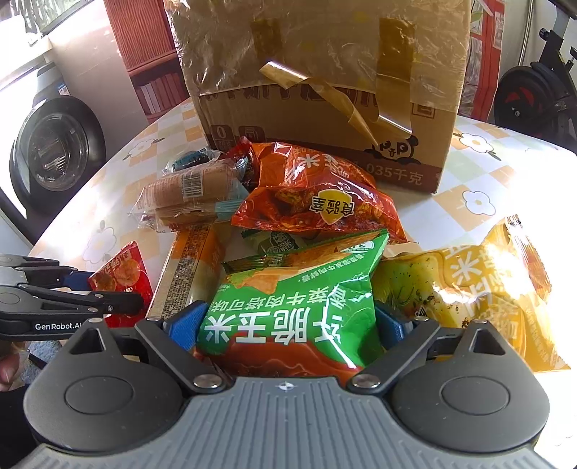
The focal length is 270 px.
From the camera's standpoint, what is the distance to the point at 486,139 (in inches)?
12.34

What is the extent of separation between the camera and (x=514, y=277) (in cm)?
10.0

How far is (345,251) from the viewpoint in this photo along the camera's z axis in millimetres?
137

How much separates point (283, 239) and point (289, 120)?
0.128 meters

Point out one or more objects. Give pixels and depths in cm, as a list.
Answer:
- green chip bag (299,299): 11.1 cm
- yellow bag (479,292): 10.3 cm
- small green pack (277,241): 22.1 cm

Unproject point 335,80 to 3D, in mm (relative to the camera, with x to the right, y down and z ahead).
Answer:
(42, -135, 203)

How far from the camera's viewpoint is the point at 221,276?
22.3 cm

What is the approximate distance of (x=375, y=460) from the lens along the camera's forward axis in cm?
3.3

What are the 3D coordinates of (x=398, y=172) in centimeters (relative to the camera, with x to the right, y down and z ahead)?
(11.3, -6.5, 24.9)

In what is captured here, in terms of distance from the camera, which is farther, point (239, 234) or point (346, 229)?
point (239, 234)

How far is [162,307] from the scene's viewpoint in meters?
0.179

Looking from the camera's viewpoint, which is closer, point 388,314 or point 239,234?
point 388,314

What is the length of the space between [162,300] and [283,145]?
0.510 ft

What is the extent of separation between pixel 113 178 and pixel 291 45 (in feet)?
1.176

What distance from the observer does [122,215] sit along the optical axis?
0.307 m

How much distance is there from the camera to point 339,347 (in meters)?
0.094

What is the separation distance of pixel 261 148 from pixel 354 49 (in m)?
0.120

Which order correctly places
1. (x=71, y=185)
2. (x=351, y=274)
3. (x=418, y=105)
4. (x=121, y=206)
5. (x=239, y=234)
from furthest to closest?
(x=71, y=185), (x=121, y=206), (x=239, y=234), (x=418, y=105), (x=351, y=274)
